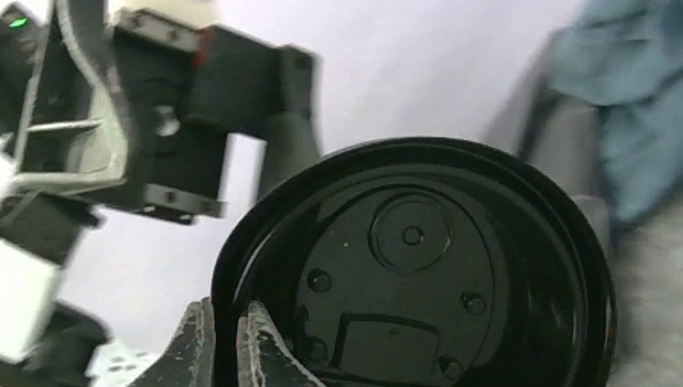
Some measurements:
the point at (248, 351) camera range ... 10.8cm
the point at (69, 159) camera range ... 25.8cm
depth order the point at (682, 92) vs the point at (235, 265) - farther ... The point at (682, 92)
